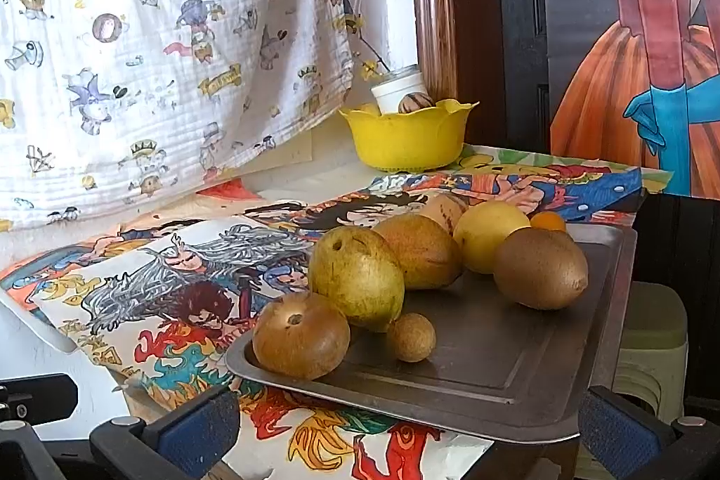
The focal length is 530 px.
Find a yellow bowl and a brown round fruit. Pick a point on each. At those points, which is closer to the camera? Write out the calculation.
Yellow bowl: at (428, 139), depth ~ 75.0 cm
Brown round fruit: at (303, 336), depth ~ 25.3 cm
Comparison: 25.3 < 75.0
Closer: brown round fruit
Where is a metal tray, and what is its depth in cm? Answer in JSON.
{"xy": [509, 370], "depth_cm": 26.4}
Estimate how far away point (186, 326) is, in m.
0.320
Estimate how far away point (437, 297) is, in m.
0.362
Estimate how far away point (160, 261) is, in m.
0.420
